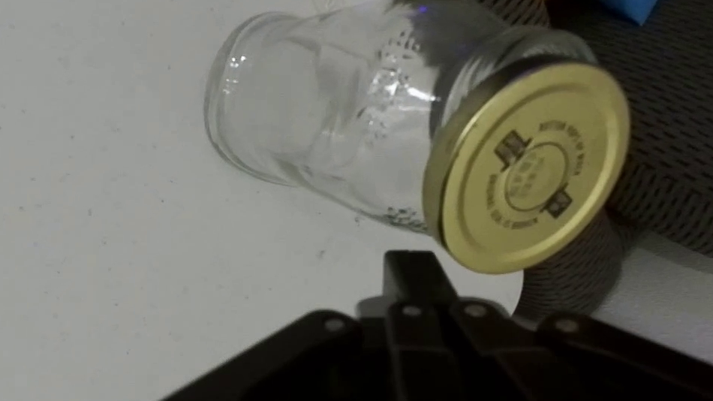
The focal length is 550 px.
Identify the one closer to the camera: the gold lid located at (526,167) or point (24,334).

The gold lid located at (526,167), it seems.

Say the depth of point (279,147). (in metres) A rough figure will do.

Approximately 0.23 metres.

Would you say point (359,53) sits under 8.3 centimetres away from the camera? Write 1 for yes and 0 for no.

0

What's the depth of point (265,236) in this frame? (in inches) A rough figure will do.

It's roughly 13 inches from the lens.

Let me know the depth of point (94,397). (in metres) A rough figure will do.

0.27 metres or so.

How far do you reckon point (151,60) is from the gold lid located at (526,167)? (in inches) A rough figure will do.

roughly 7 inches

